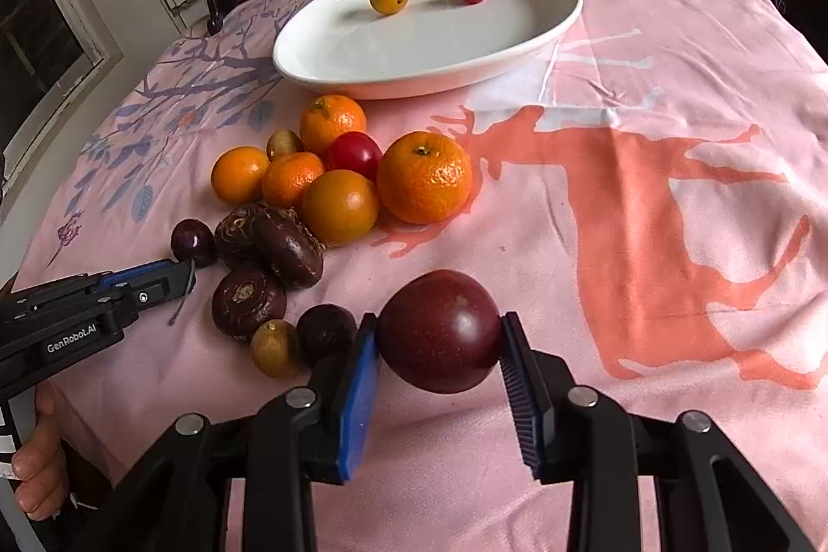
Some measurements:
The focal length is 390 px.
If the arm must grab whichever item is horizontally nearer the right edge of the image, which does it take, the round maroon plum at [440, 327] or the small tan fruit at [275, 342]? Return JSON.
=> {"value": "the round maroon plum"}
Would denying that the small tan fruit at [275, 342] is to the right of the round maroon plum be a mistake? Return JSON.
=> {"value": "no"}
